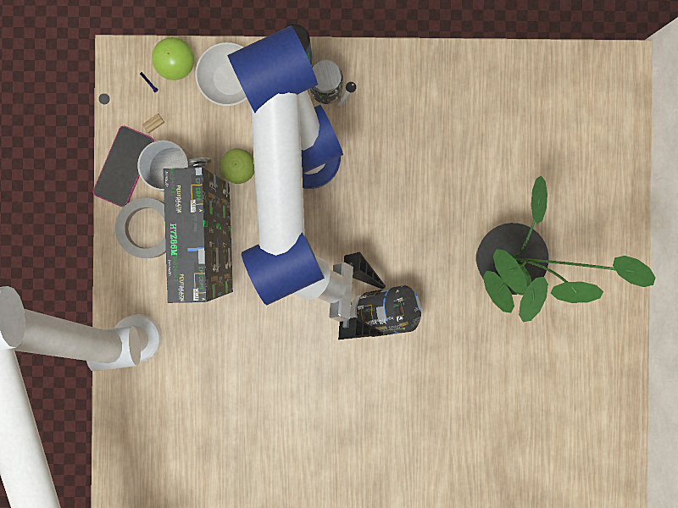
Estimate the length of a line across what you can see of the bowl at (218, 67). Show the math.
Physical size ≈ 11.2 cm
Endpoints: (217, 44), (222, 105)
Size in pixels = √((222 - 217)² + (105 - 44)²) = 61 px
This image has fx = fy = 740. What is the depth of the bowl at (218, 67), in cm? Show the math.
Distance = focal length × physical size / size in pixels = 740 × 11.2 / 61 = 135.9 cm
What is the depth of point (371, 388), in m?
1.387
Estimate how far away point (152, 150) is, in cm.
134.1
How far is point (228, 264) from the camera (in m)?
1.340
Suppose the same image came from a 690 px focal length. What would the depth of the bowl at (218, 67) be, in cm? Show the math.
Distance = focal length × physical size / size in pixels = 690 × 11.2 / 61 = 126.7 cm
